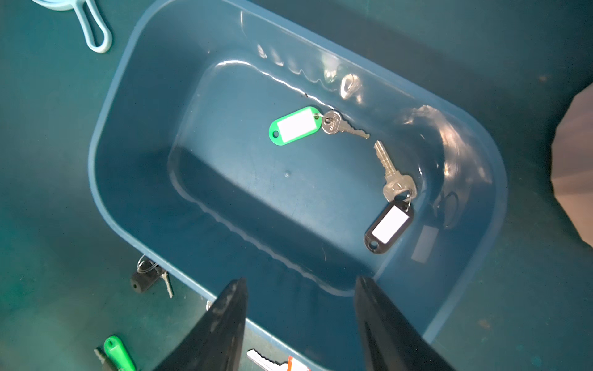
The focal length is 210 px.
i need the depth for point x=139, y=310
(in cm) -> 22.0 centimeters
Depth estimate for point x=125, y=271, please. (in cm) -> 22.1 centimeters
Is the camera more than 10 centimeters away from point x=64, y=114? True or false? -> true
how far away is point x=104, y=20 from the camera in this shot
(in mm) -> 214 millimeters
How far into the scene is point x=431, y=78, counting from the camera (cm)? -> 17.2 centimeters
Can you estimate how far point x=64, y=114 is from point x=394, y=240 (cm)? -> 35.7 centimeters
